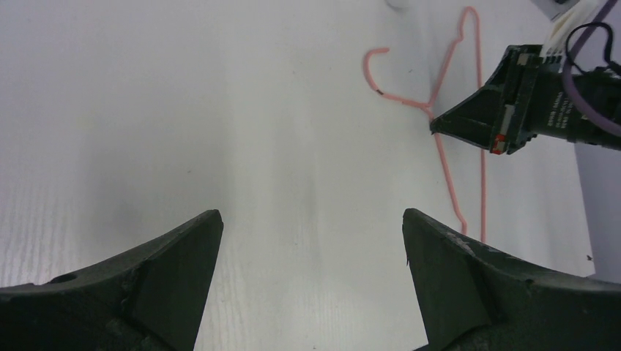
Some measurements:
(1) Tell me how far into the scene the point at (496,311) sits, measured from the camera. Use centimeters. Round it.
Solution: 7 centimeters
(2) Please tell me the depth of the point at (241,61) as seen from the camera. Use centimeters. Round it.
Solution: 25 centimeters
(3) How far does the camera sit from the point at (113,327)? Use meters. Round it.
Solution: 0.07 meters
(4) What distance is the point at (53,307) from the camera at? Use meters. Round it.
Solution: 0.05 meters
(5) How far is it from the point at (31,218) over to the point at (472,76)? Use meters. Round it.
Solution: 0.51 meters
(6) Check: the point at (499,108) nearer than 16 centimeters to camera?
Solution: no
